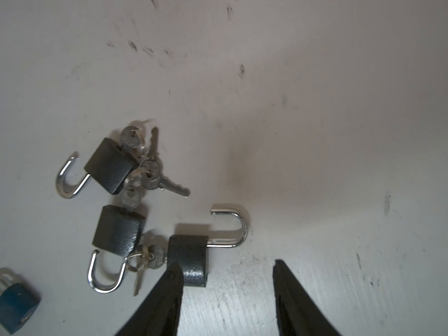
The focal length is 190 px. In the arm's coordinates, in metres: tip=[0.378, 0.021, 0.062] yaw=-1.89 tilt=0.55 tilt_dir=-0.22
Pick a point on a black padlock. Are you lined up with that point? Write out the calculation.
Black padlock: at (190, 256)
Where the gripper would land: (230, 240)
Offset right in the image ≈ -0.028 m
Offset up in the image ≈ -0.008 m
Image right, in the arm's axes = (cos(yaw), sin(yaw)) = (cos(-1.89), sin(-1.89)) = (-0.314, -0.949)
Image up, in the arm's axes = (-sin(yaw), cos(yaw)) = (0.949, -0.314)
Move = offset right × image right + offset up × image up = -0.028 × (-0.314, -0.949) + (-0.008) × (0.949, -0.314) = (0.001, 0.029) m
New position = tip + move = (0.378, 0.021) + (0.001, 0.029) = (0.379, 0.050) m
Length of the move = √(0.001² + 0.029²) = 0.029 m
Lined up (within 0.02 m)? 0.029 ≥ 0.02, so no
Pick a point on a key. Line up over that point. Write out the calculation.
Key: at (155, 258)
Where the gripper would land: (230, 240)
Offset right in the image ≈ -0.057 m
Offset up in the image ≈ -0.013 m
Image right, in the arm's axes = (cos(yaw), sin(yaw)) = (cos(-1.89), sin(-1.89)) = (-0.314, -0.949)
Image up, in the arm's axes = (-sin(yaw), cos(yaw)) = (0.949, -0.314)
Move = offset right × image right + offset up × image up = -0.057 × (-0.314, -0.949) + (-0.013) × (0.949, -0.314) = (0.006, 0.058) m
New position = tip + move = (0.378, 0.021) + (0.006, 0.058) = (0.384, 0.079) m
Length of the move = √(0.006² + 0.058²) = 0.058 m
Lined up before the move (within 0.02 m)? 0.058 ≥ 0.02, so no
